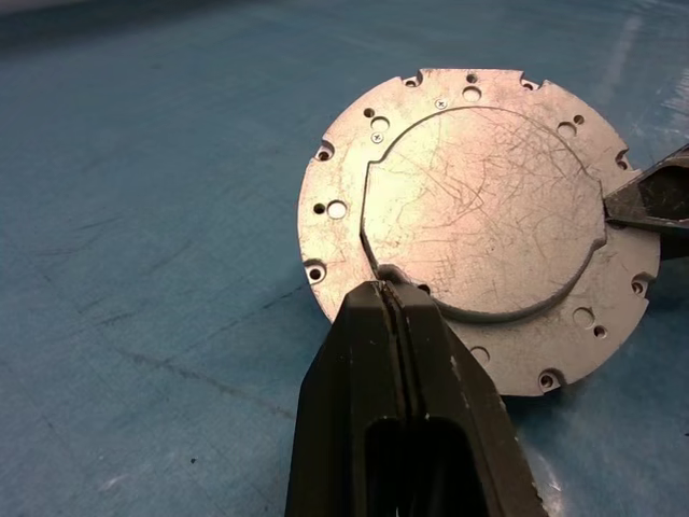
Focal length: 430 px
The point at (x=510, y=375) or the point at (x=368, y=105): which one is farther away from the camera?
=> The point at (x=368, y=105).
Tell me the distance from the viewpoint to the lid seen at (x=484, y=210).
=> 11.4 cm.
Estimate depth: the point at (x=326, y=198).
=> 12.0 cm.
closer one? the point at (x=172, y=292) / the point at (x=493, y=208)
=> The point at (x=493, y=208).
